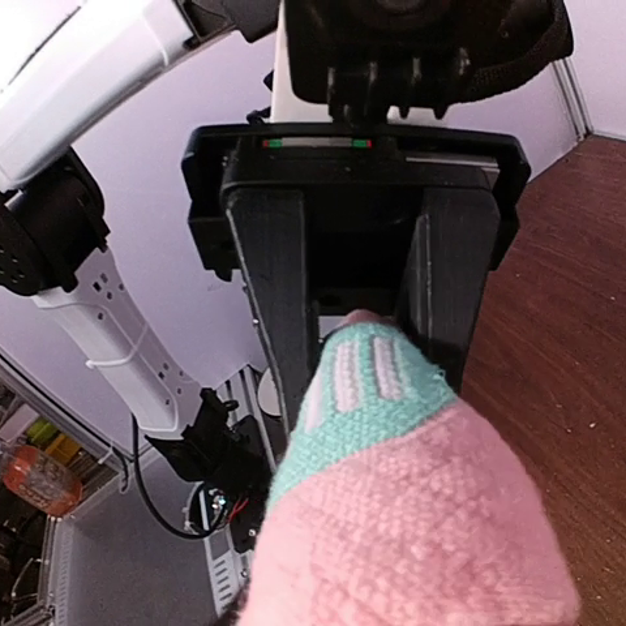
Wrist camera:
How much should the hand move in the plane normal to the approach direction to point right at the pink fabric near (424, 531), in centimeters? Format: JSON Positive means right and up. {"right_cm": 0.5, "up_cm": 4.8}
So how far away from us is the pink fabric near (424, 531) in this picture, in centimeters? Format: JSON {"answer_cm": 4.2}
